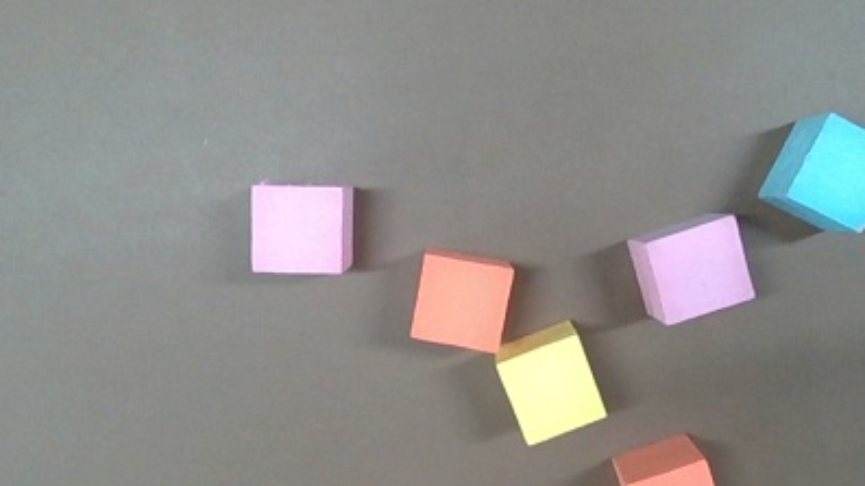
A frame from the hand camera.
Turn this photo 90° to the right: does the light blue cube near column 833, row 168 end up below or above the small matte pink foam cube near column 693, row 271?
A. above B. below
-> B.
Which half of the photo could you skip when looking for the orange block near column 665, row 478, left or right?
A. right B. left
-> B.
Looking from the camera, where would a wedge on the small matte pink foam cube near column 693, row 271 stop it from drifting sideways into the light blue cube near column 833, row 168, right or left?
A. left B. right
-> B.
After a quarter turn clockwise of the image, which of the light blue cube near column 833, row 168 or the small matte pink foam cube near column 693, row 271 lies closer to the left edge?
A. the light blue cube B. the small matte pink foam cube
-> B.
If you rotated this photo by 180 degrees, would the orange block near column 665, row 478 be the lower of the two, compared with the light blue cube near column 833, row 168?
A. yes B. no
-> B.
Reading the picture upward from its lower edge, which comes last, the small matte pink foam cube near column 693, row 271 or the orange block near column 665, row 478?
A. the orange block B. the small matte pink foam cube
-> B.
